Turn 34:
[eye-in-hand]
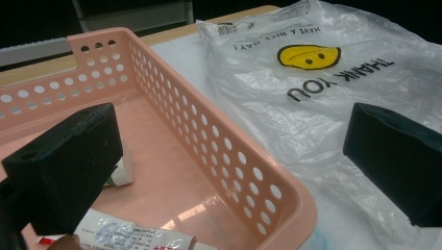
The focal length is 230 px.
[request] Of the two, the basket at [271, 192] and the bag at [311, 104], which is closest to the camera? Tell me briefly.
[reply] That's the basket.
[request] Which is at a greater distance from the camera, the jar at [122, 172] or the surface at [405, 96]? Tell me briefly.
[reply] The surface at [405, 96] is more distant.
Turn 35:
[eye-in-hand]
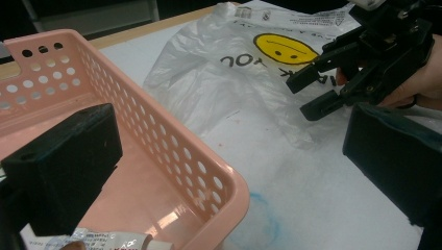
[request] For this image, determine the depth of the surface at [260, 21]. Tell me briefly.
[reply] That's 48.3 cm.
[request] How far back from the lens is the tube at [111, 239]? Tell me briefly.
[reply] Depth: 15.8 cm.
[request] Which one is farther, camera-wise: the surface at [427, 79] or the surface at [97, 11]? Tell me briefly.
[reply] The surface at [97, 11] sits farther back.
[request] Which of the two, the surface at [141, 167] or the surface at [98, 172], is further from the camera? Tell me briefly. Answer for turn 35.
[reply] It's the surface at [141, 167].
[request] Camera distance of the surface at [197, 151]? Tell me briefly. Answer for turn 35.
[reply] It's roughly 13.8 cm from the lens.
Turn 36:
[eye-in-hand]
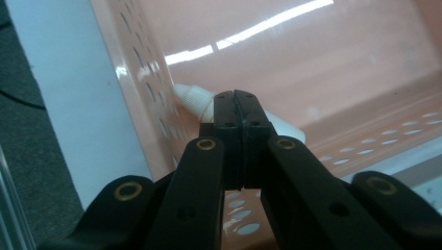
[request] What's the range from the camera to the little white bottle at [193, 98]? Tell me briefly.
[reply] Maybe 13.6 cm.
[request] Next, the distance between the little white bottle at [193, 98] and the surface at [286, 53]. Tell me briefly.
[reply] About 7.9 cm apart.
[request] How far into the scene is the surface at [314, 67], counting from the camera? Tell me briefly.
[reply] Close to 16.4 cm.
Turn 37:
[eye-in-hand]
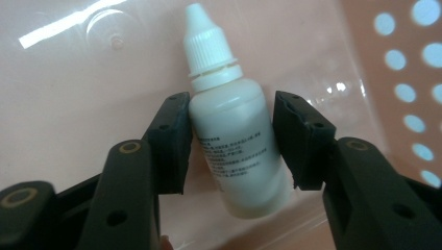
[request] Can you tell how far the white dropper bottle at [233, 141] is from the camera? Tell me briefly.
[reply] It's roughly 8.6 cm from the lens.
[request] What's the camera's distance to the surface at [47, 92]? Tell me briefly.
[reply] Maybe 9.8 cm.
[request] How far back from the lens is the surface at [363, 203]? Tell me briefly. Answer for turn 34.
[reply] Close to 19.7 cm.
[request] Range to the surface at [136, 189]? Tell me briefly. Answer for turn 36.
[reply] Its depth is about 6.2 cm.
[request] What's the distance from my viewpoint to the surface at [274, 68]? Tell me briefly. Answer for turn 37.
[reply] Its depth is about 10.7 cm.
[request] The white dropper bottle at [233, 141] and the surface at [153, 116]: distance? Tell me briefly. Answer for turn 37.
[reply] Around 4.3 cm, point to point.
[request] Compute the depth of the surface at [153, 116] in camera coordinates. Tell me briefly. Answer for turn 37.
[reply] It's roughly 10.6 cm from the lens.
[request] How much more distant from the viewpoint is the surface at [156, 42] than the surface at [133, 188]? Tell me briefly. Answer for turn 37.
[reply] Roughly 4.1 cm farther from the camera.
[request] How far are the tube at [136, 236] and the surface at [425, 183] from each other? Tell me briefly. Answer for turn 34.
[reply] Around 16.6 cm, point to point.
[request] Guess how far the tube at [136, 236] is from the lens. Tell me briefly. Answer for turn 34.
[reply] 16.0 cm or so.
